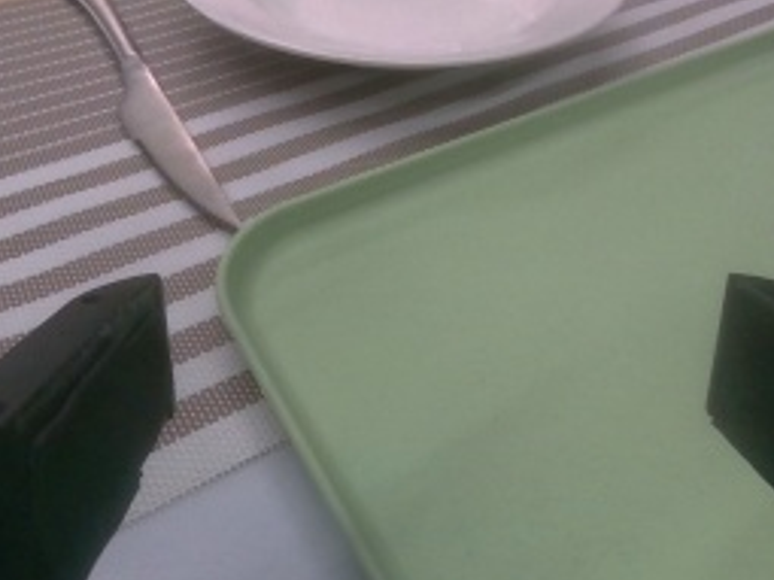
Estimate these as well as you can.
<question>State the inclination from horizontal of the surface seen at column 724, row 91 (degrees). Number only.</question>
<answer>6</answer>
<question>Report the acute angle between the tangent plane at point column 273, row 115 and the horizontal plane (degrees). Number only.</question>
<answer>1</answer>
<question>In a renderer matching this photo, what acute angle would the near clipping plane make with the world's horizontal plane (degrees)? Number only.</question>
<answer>41</answer>
